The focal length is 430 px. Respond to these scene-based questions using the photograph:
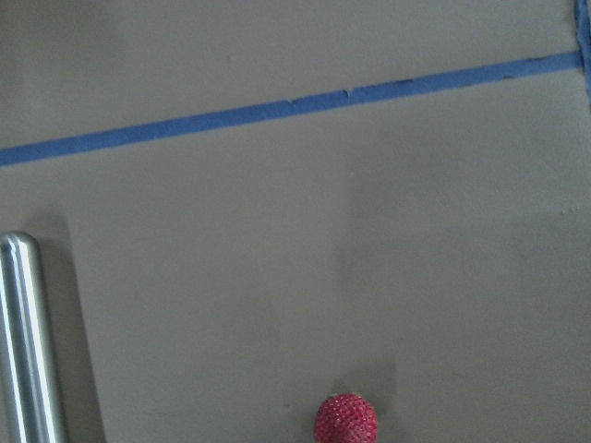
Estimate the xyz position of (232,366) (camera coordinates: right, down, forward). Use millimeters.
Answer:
(-34, 75, 226)

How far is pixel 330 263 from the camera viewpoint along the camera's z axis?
0.229 metres

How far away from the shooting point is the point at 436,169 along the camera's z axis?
9.11 inches

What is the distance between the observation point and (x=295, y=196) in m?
0.231

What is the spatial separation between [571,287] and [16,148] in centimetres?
30.8

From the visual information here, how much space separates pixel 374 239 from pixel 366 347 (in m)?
0.057

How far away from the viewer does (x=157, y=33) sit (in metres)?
0.235

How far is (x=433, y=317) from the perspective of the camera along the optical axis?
0.746 ft

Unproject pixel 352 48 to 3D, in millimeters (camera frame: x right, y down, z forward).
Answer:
(31, -96, 234)

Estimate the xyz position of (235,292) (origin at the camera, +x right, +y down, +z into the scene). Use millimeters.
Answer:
(-32, 36, 228)

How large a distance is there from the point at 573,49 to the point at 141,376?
11.52 inches

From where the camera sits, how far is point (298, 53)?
0.769 feet

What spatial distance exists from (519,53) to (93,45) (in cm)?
23.3

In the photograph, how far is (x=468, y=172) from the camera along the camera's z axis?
9.10 inches

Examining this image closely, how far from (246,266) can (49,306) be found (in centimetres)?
10.6

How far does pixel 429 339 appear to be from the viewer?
227 millimetres

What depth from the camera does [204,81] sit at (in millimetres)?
234

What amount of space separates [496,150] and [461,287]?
7.6cm
